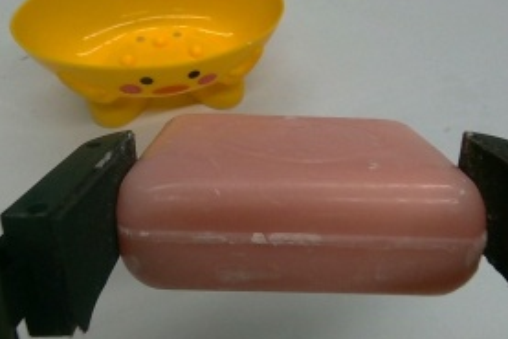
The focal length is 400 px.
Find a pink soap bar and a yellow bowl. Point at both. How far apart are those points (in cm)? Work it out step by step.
Pink soap bar: pixel (292, 204), depth ~ 7.3 cm
Yellow bowl: pixel (147, 30), depth ~ 22.3 cm
Gap in the image plane ~ 9.7 cm
Depth gap = 22.3 - 7.3 = 15.0 cm
Total distance = sqrt(gap in the image plane**2 + depth gap**2) = sqrt(9.7**2 + 15.0**2) = 17.9 cm
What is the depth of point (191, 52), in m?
0.219
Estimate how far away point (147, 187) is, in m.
0.076
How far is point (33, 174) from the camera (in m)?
0.198
